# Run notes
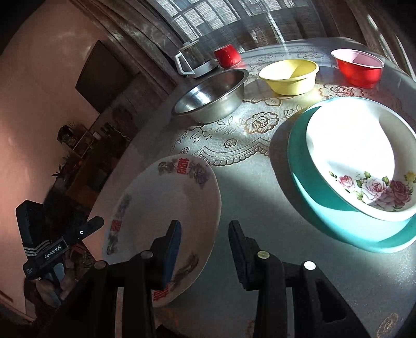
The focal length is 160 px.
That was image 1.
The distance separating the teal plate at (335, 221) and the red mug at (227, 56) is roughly 61.5 cm.
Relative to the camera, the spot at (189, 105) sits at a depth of 33.4 cm.
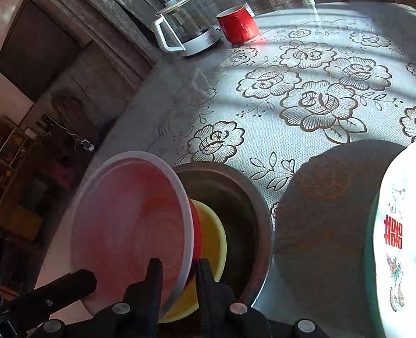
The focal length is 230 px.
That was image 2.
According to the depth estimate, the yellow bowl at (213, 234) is 17.5 cm from the camera.
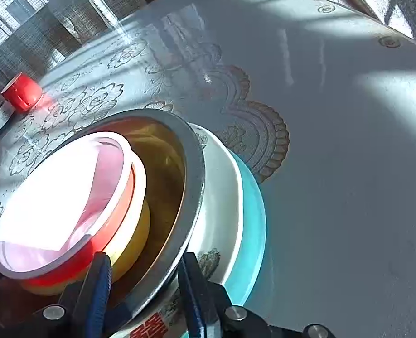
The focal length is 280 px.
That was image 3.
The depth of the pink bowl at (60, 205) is 18.0 cm.
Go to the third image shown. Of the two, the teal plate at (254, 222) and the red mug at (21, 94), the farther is the red mug.
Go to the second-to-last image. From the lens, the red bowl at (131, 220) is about 17.1 cm away.
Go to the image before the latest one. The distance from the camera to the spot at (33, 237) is 194.9 cm.
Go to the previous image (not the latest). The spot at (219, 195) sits 20.3 cm from the camera.
